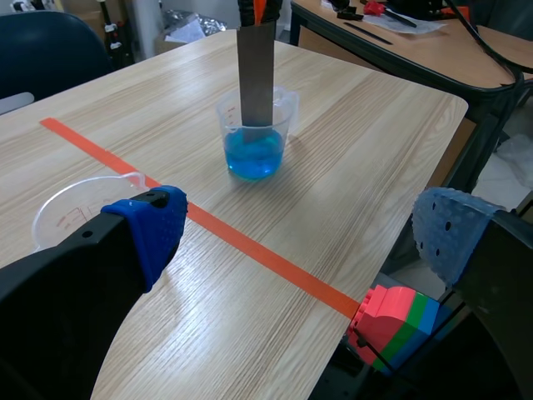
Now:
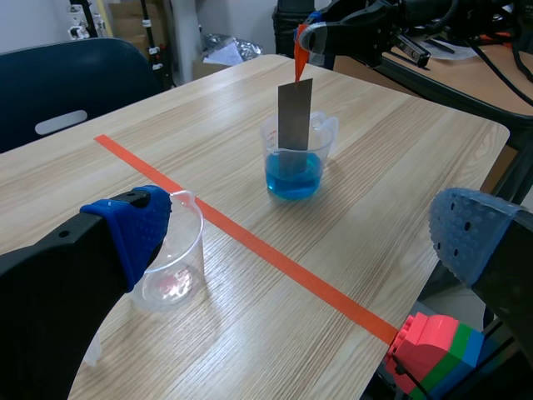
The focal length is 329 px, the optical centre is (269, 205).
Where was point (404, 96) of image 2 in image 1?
[367, 71]
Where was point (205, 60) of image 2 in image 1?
[167, 38]
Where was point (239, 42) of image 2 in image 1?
[202, 18]
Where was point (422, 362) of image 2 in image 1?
[381, 334]
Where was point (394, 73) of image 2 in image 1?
[358, 48]
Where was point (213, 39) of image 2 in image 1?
[175, 16]
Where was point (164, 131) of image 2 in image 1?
[118, 112]
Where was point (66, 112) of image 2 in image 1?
[9, 94]
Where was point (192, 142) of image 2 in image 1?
[149, 123]
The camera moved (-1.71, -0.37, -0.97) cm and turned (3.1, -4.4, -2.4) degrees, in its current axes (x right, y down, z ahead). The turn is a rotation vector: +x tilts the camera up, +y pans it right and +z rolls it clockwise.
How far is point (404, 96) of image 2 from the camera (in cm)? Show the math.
In image 1: (367, 71)
Lens distortion: small
With the camera's turn undone = (367, 71) rotated by (-3.1, 4.4, 2.4) degrees = (398, 93)
Disparity in x = 398 - 404 = -6 px, too small to triangulate
Depth ~ 70.7 cm
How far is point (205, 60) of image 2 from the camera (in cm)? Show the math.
In image 1: (167, 38)
Lens distortion: small
With the camera's turn undone = (167, 38) rotated by (-3.1, 4.4, 2.4) degrees = (203, 59)
Disparity in x = 203 - 205 = -2 px, too small to triangulate
Depth ~ 225.3 cm
